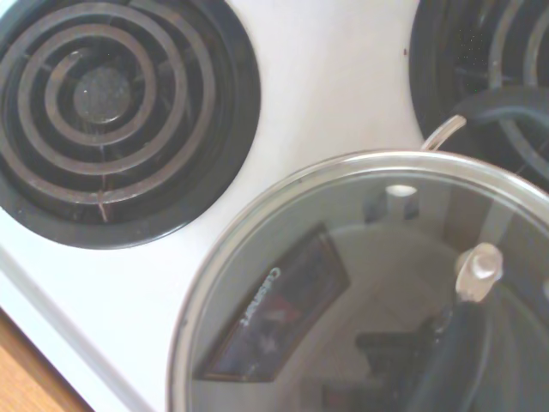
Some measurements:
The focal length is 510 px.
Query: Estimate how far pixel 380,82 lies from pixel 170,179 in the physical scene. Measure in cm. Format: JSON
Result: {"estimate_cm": 15.0}
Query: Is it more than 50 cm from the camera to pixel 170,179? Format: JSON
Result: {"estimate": false}
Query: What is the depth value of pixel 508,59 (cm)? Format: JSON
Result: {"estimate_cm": 31.9}
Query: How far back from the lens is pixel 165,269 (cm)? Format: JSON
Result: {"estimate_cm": 32.2}
